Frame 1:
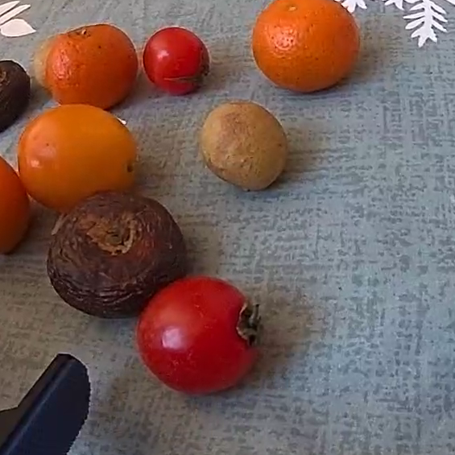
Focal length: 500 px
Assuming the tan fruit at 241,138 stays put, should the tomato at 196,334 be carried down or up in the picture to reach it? up
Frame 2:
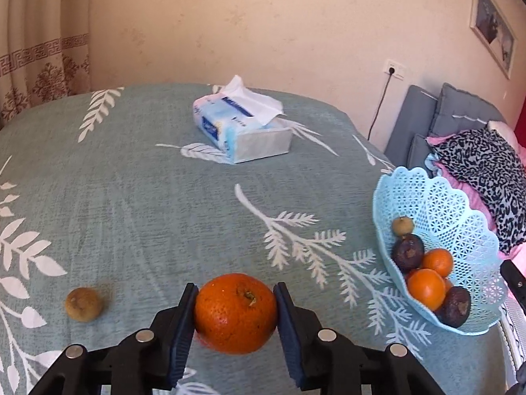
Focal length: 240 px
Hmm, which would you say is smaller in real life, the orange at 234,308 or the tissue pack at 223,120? the orange
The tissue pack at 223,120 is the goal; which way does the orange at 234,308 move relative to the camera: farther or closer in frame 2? farther
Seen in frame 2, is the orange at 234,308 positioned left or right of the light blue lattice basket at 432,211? left
